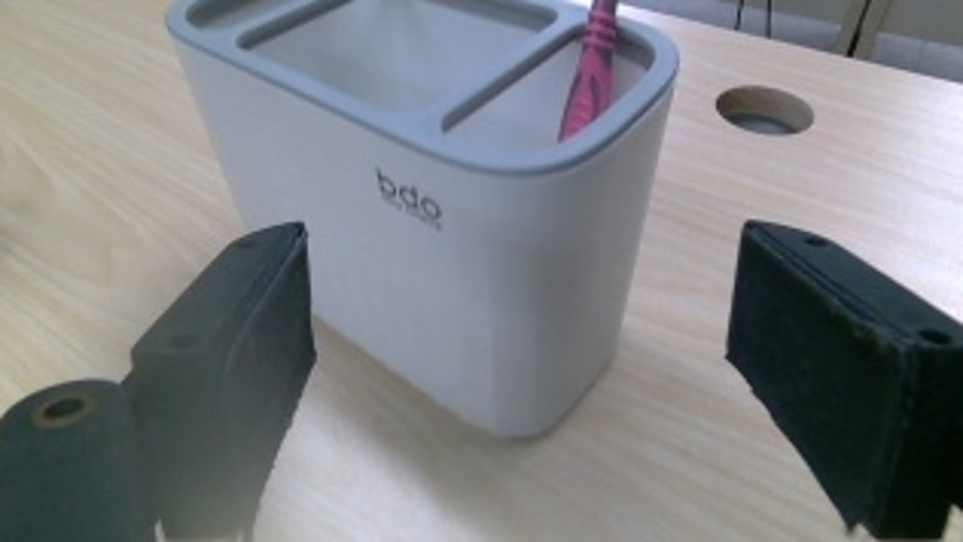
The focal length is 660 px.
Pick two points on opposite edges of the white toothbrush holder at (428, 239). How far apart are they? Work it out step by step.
Actual size ≈ 14.0 cm
Opposite edges: (212, 135), (638, 242)
Size in the image = √((638 - 212)² + (242 - 135)²) = 439 px
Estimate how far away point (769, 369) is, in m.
0.09
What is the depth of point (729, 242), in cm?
28.1
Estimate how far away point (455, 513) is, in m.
0.20
